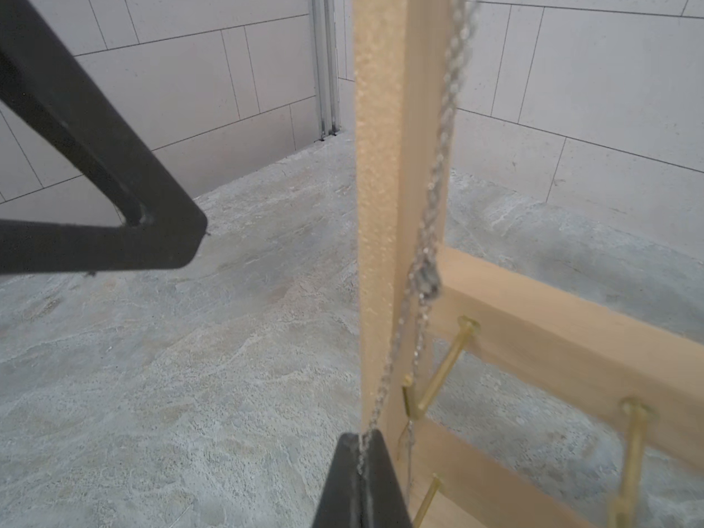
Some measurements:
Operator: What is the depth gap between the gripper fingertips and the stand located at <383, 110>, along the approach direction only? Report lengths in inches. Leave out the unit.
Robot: 0.7
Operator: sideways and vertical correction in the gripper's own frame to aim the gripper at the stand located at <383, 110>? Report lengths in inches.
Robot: right 0.2, then up 2.9
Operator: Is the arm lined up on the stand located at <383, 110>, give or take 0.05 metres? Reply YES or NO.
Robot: NO
